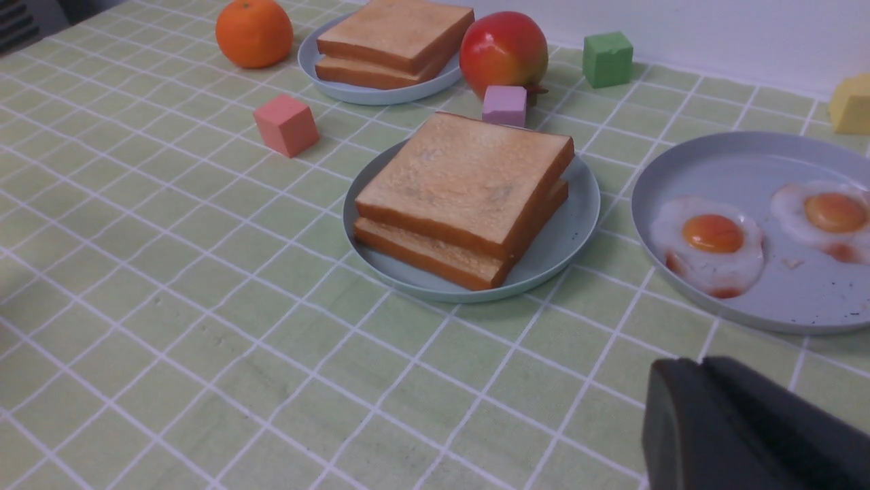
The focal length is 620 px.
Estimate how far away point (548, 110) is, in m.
0.553
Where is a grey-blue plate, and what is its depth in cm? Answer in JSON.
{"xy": [729, 167], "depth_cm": 46.8}
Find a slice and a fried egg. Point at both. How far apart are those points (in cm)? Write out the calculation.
Slice: pixel (476, 271), depth ≈ 39.7 cm
Fried egg: pixel (705, 235), depth ≈ 41.1 cm
Difference across the image ≈ 15.5 cm
Depth difference = 41.1 - 39.7 = 1.4 cm
Total distance = √(difference across the image² + depth difference²) = √(15.5² + 1.4²) = 15.6 cm
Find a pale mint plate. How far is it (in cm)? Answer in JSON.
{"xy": [363, 96], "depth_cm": 57.1}
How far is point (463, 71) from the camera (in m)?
0.542
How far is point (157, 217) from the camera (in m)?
0.497
